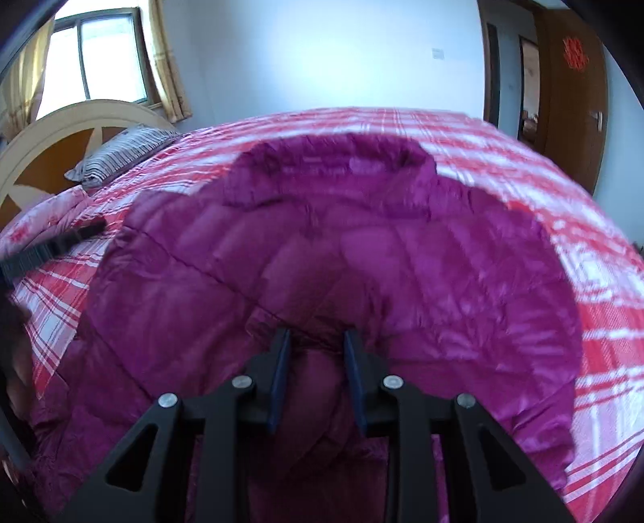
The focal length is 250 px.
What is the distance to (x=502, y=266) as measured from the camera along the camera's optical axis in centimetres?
13.6

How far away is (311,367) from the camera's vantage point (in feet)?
0.350

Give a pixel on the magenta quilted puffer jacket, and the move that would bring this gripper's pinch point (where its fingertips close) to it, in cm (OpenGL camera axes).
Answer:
[403, 282], offset (5.3, 3.1, -1.5)

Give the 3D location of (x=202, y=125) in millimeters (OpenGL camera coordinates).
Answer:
(-1030, 1360, -1794)

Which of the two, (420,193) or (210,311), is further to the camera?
(420,193)

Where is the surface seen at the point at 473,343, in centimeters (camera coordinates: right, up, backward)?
(9.1, -4.0, -11.6)

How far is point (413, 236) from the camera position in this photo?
16.8 centimetres

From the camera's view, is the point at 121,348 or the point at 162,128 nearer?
the point at 121,348

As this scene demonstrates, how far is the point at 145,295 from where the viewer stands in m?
0.160

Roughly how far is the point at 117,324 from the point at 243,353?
112mm

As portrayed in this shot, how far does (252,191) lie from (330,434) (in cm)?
22.7

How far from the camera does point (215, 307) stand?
145 mm

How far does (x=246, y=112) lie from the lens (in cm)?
183.9

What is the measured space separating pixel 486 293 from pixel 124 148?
1.374 m

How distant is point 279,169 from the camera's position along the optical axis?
0.971ft

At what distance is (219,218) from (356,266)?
0.143 m

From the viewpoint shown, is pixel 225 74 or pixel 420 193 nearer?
pixel 420 193

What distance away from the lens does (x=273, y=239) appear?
18.4 centimetres
